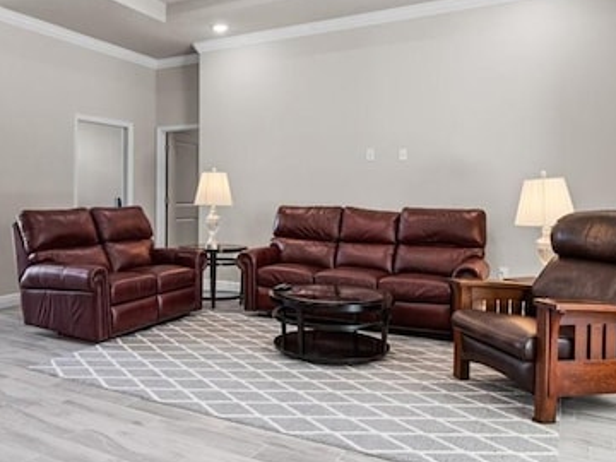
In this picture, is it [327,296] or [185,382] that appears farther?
[327,296]

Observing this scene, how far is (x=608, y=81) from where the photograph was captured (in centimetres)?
506

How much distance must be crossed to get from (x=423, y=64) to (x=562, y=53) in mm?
1155

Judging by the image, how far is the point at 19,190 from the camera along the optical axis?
535 centimetres

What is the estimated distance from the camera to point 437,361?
4035mm

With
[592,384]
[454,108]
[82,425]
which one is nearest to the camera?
[82,425]

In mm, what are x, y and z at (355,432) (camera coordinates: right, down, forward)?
(206, 954, 2753)

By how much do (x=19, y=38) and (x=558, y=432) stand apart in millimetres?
5597

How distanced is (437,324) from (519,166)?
1.74 m

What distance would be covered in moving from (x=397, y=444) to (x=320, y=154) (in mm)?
3861

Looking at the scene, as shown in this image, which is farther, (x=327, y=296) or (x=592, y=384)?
(x=327, y=296)

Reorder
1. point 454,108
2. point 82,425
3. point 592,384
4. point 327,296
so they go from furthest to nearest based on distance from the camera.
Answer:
1. point 454,108
2. point 327,296
3. point 592,384
4. point 82,425

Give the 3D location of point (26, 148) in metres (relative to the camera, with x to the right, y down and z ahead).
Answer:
(-2.95, -0.87, 5.41)

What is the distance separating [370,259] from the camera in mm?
5247

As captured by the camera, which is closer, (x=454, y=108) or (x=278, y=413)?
(x=278, y=413)

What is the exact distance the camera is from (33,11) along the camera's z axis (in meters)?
5.12

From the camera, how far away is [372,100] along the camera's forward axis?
19.1 feet

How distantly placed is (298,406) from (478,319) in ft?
3.78

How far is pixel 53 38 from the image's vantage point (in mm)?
5665

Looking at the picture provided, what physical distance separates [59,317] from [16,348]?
38 centimetres

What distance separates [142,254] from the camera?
514 cm

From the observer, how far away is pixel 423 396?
3.31m

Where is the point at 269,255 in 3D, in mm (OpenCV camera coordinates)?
(-391, 237, 5375)
